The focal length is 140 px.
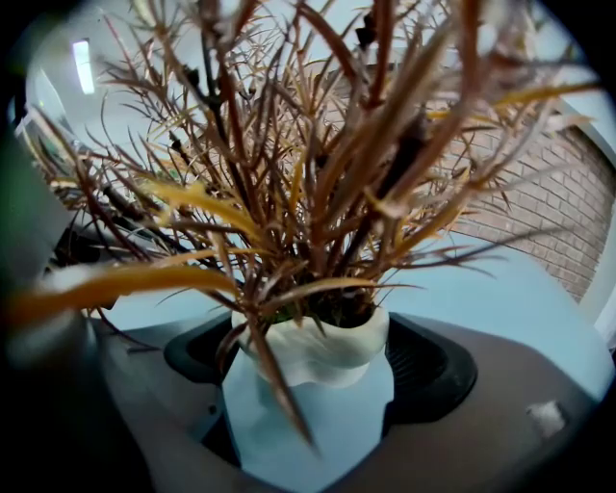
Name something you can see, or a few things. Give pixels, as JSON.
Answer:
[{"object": "thin leaves", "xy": [290, 193]}]

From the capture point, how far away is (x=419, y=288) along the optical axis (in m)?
0.18
